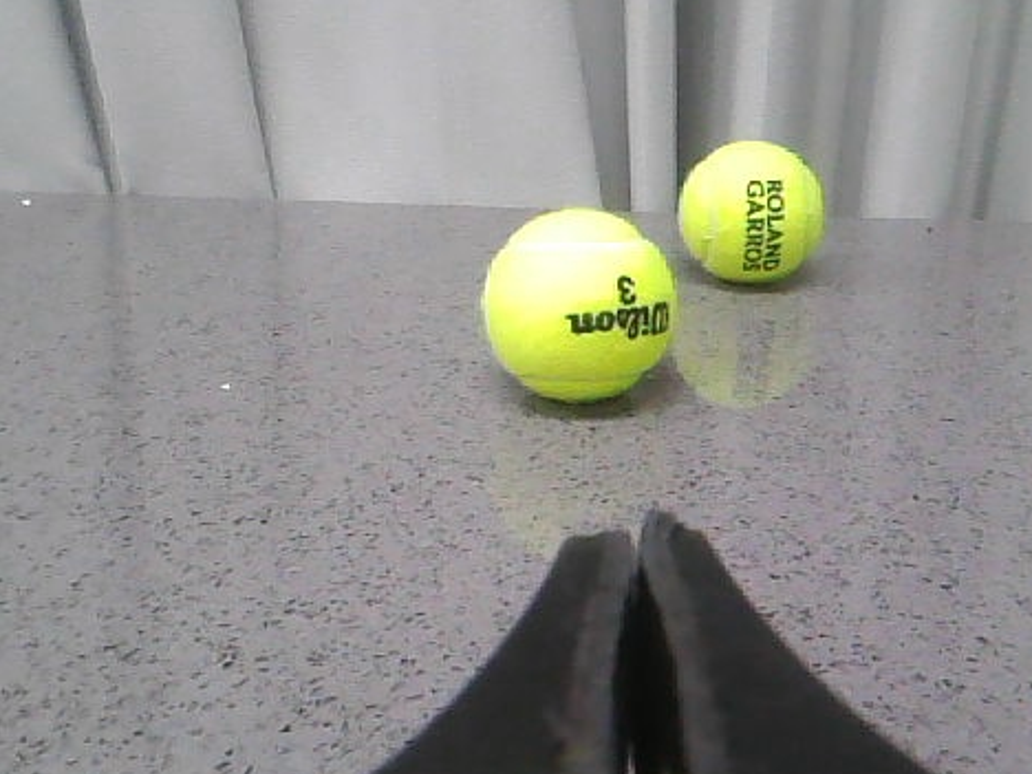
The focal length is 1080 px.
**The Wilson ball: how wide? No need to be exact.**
67 mm

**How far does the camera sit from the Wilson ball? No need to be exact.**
350 mm

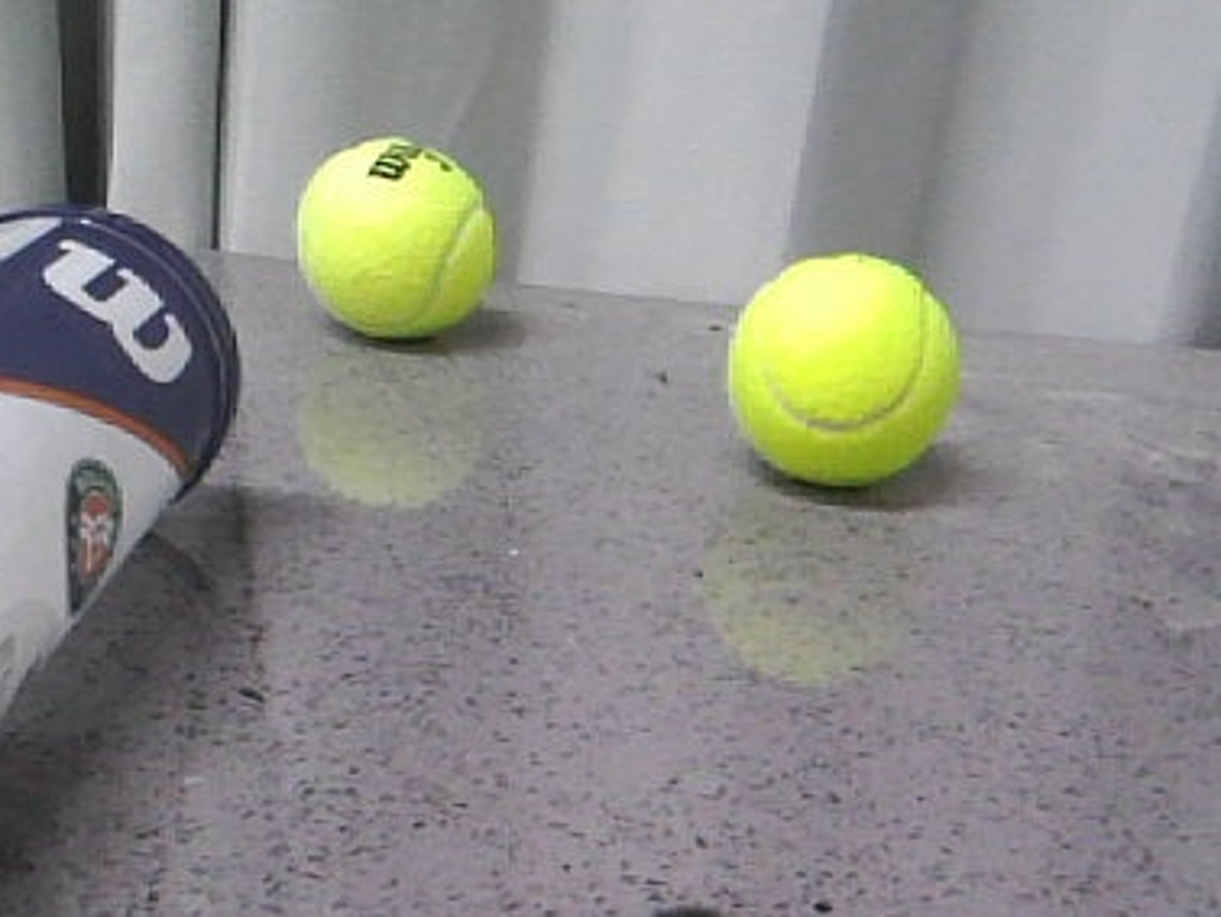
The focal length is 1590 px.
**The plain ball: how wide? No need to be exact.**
64 mm

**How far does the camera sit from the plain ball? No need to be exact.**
435 mm

